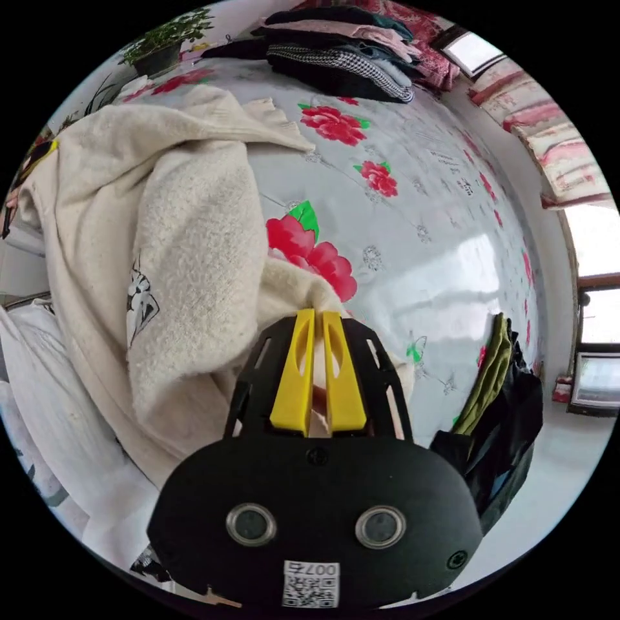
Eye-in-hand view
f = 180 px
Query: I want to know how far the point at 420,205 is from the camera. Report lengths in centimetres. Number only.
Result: 26.0
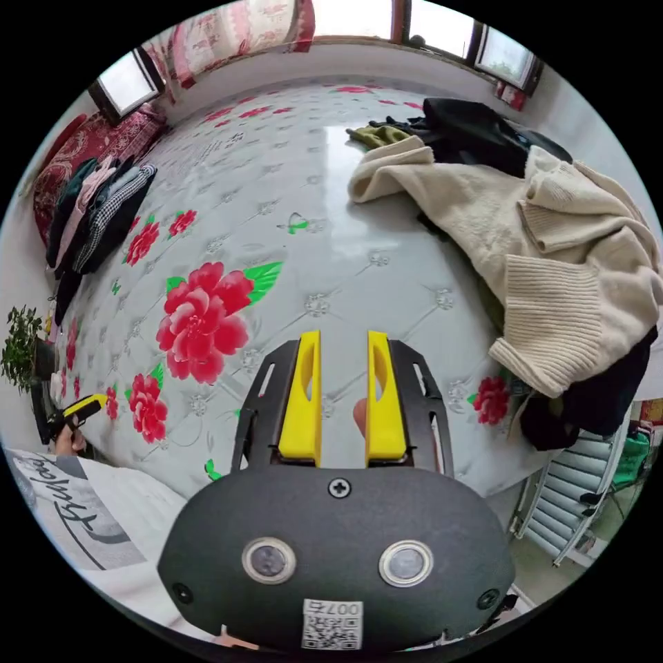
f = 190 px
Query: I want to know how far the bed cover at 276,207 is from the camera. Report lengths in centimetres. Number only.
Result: 29.0
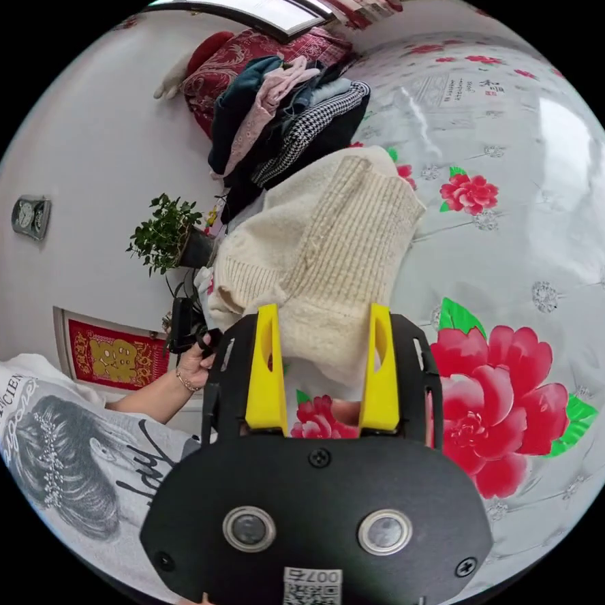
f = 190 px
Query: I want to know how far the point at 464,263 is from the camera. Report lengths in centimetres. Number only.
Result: 15.7
